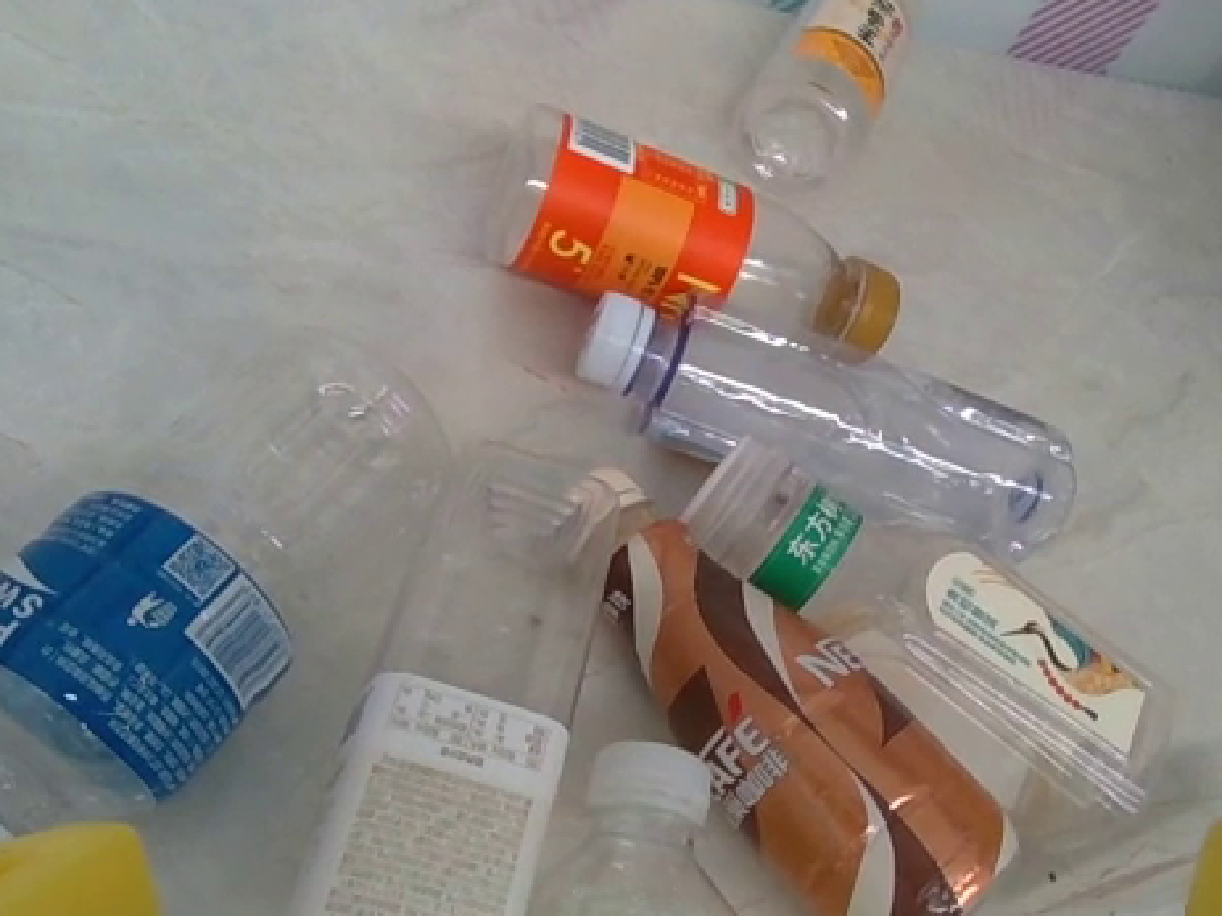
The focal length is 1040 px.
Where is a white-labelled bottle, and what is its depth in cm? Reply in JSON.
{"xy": [811, 106], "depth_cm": 44.5}
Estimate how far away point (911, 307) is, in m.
0.473
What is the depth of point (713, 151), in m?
0.483
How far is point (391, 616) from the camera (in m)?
0.308
